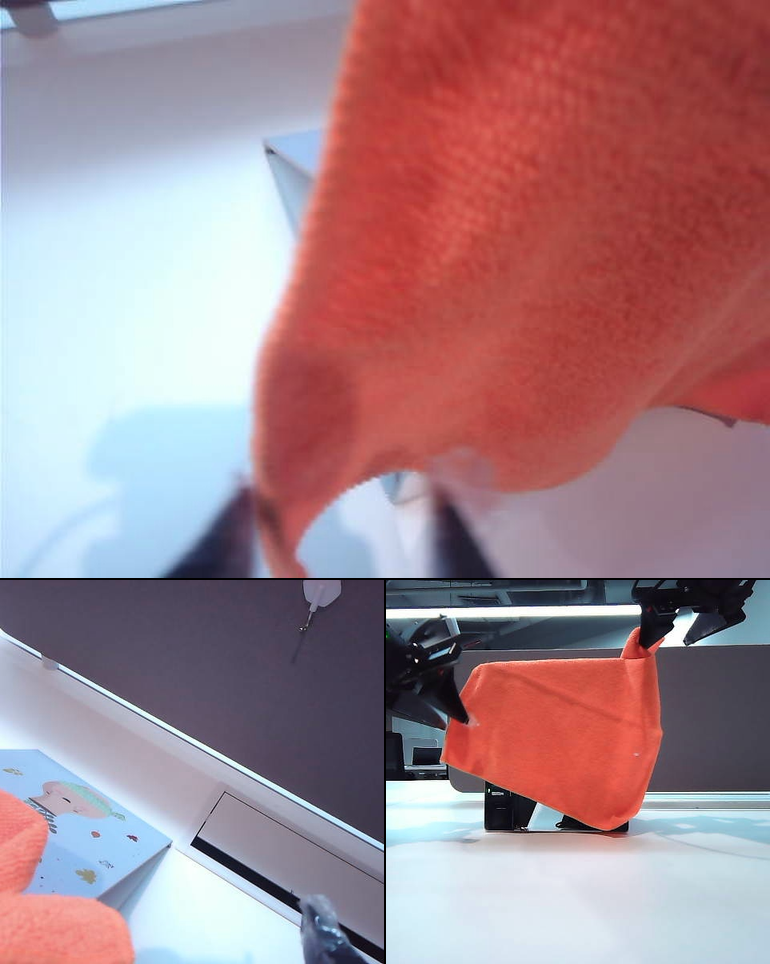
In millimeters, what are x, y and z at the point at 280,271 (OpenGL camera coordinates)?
(-61, 10, -289)

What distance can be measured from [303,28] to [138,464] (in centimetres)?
29.7

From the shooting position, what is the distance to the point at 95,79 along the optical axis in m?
0.333

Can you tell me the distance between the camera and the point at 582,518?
249mm

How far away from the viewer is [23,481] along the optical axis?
22.6 cm

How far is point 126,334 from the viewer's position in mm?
261

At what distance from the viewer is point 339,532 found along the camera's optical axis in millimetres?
233

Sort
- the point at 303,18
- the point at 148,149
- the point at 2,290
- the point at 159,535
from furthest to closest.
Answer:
the point at 303,18 → the point at 148,149 → the point at 2,290 → the point at 159,535

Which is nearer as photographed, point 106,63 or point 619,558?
point 619,558

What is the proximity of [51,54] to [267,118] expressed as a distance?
14.0 cm

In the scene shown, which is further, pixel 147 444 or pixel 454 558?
pixel 147 444

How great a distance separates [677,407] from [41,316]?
31.6cm

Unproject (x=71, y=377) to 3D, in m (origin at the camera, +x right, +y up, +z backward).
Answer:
(-0.147, -0.039, -0.249)

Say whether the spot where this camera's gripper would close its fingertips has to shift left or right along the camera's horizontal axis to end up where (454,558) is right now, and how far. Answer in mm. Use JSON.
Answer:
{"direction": "right", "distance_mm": 18}

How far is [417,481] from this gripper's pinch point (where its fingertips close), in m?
0.152

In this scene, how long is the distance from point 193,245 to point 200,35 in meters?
0.165

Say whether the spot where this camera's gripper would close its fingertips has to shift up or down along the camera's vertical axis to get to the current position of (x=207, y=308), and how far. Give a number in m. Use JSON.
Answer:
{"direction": "up", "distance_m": 0.029}

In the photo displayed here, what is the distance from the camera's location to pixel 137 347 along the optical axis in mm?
259

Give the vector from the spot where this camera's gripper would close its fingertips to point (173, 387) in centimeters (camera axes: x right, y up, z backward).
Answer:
(-9.3, -0.7, -15.8)

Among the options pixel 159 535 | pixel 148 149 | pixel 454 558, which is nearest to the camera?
pixel 454 558

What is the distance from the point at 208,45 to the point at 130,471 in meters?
0.268

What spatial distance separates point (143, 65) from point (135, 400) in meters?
0.217

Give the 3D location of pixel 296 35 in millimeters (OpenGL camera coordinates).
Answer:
(-68, 174, -375)

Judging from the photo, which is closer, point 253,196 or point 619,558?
point 619,558

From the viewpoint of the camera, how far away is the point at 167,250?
0.937 ft

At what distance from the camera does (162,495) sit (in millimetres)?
231

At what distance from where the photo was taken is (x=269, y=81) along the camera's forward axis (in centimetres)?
35.2
